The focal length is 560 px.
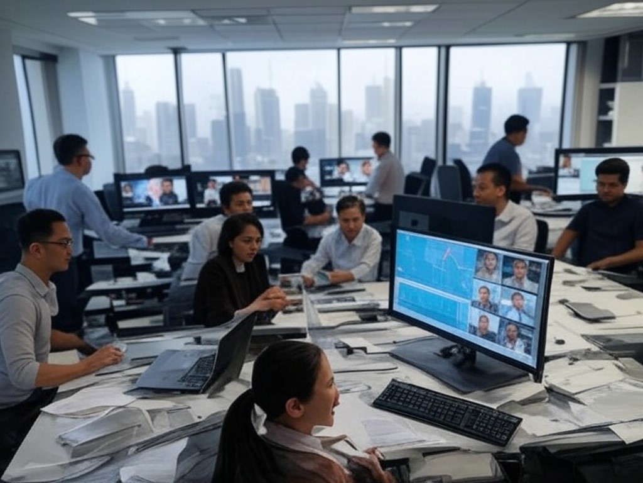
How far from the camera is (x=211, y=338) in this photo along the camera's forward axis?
2264mm

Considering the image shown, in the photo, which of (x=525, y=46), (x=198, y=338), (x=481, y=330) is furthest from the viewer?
(x=525, y=46)

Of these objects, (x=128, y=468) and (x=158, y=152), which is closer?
(x=128, y=468)

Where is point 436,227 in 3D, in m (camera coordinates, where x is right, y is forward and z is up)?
(0.50, 2.43, 0.06)

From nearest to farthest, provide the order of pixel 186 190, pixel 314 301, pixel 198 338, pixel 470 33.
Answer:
pixel 198 338 < pixel 314 301 < pixel 186 190 < pixel 470 33

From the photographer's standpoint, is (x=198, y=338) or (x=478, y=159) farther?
(x=478, y=159)

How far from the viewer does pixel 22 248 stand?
2.10 metres

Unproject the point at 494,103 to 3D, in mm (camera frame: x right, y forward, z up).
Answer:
(2543, 8211, 2026)

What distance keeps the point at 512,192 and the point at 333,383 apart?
13.9 ft

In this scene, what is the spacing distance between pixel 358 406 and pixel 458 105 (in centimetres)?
722

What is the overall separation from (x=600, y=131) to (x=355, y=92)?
138 inches

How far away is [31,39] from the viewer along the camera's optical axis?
6.23 metres

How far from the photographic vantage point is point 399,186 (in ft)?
20.3

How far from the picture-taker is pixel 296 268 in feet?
17.0

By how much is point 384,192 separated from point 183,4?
2867 millimetres

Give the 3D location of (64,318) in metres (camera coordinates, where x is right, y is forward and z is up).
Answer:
(-1.80, 3.92, -0.54)

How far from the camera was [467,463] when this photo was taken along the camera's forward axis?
4.72 ft

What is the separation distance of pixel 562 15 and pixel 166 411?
5.30m

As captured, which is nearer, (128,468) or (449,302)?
(128,468)

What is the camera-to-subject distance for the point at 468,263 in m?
1.86

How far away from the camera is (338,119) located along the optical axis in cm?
821

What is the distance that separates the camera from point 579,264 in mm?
3668

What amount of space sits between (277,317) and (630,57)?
21.7 feet
